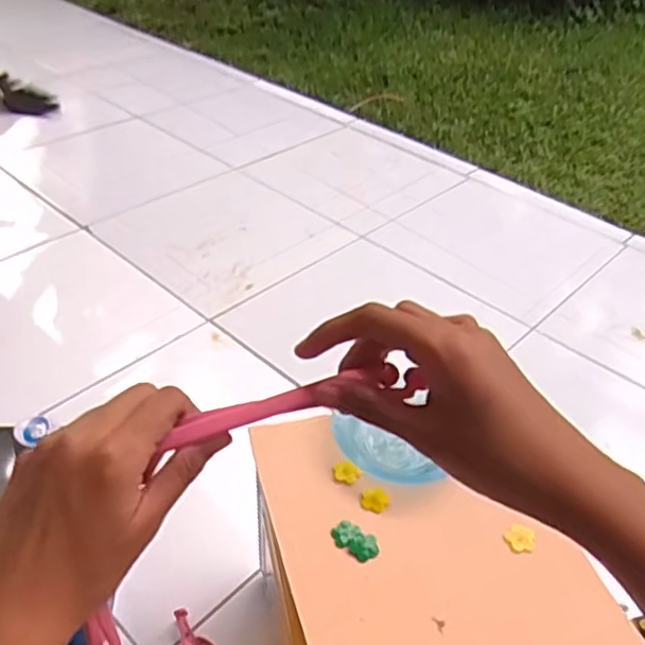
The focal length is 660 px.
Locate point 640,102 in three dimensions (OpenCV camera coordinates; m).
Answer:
(1.171, -0.811, 2.415)

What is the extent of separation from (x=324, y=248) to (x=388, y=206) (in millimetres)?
171

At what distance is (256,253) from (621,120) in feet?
5.544

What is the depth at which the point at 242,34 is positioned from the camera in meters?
2.681

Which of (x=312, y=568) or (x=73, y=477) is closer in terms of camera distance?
(x=73, y=477)

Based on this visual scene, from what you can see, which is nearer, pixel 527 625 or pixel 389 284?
pixel 527 625

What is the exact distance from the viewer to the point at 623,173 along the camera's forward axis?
201.9cm

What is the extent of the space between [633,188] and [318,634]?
6.091 feet

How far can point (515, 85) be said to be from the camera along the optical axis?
7.924 ft

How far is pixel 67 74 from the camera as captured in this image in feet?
6.128

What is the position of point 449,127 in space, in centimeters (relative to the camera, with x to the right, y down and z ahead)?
(41.8, -64.1, 215.8)

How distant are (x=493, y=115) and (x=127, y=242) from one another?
1.492m

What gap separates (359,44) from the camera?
2.645 metres

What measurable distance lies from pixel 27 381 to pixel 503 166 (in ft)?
5.155

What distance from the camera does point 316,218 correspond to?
130.2 centimetres

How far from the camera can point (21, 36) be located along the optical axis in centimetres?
207.3

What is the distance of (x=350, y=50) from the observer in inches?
101.95

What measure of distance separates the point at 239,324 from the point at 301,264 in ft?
0.628

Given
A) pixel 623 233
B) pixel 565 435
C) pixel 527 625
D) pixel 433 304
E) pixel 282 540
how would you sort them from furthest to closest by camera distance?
pixel 623 233
pixel 433 304
pixel 282 540
pixel 527 625
pixel 565 435

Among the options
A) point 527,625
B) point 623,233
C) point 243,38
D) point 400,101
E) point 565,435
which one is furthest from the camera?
point 243,38

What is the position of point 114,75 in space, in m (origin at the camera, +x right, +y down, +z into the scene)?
(-0.600, -0.710, 1.887)

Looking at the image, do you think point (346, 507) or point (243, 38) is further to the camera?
point (243, 38)

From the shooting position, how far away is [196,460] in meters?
0.296
